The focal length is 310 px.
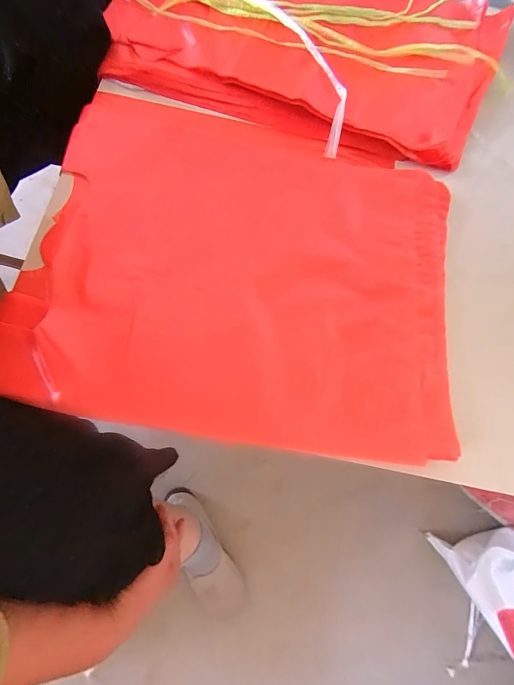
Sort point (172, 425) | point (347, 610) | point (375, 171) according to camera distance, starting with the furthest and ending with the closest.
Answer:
1. point (347, 610)
2. point (375, 171)
3. point (172, 425)

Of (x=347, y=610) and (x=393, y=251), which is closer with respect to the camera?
(x=393, y=251)

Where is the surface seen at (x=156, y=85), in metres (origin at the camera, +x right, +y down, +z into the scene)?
(-0.141, -0.360, 0.377)

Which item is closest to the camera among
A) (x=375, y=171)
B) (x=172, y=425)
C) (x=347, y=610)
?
(x=172, y=425)

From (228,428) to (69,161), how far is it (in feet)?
1.26

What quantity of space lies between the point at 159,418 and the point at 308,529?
2.018 ft

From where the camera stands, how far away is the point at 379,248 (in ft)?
1.26

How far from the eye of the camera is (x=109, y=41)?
1.231 ft

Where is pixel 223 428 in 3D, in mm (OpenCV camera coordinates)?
(-39, 83, 325)

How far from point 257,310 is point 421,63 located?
40.8cm

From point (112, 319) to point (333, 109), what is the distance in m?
0.40

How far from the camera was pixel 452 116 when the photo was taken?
42.2 centimetres

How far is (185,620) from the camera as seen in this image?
68.0 cm

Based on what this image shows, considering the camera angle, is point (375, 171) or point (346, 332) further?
point (375, 171)

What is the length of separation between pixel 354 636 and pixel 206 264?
2.690 feet

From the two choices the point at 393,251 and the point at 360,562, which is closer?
the point at 393,251

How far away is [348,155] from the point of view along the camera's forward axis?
0.42 meters

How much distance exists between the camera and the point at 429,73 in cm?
40.4

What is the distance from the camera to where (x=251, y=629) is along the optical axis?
0.71 metres

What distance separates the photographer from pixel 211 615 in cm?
68.7

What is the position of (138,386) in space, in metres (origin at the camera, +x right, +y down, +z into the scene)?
(-0.129, 0.044, 0.321)

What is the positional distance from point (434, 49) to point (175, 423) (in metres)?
0.58

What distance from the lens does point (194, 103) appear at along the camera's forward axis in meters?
0.40
